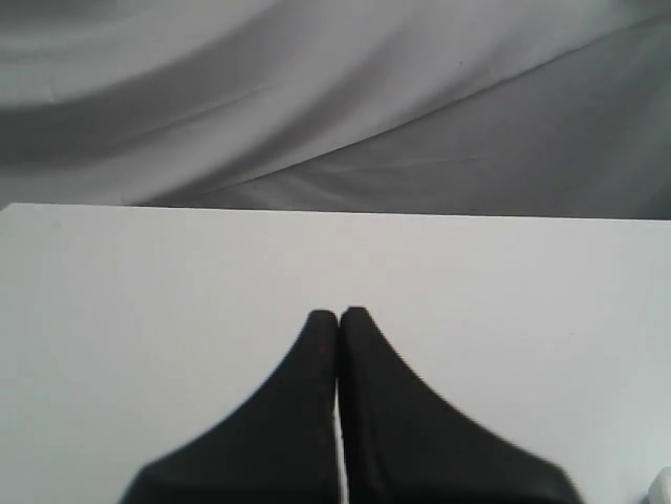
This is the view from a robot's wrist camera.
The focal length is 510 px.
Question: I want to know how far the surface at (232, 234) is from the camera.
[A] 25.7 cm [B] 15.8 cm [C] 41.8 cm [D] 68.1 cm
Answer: [D] 68.1 cm

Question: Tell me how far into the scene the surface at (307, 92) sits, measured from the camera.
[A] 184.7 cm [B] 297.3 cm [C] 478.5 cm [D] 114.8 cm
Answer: [D] 114.8 cm

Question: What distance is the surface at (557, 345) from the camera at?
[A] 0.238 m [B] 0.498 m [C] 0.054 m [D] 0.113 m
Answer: [B] 0.498 m

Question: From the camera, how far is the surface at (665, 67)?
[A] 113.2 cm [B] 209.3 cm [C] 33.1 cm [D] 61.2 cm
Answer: [A] 113.2 cm

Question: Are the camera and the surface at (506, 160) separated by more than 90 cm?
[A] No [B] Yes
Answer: [B] Yes

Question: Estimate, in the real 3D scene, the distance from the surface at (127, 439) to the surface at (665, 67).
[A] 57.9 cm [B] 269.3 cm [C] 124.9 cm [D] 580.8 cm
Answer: [C] 124.9 cm

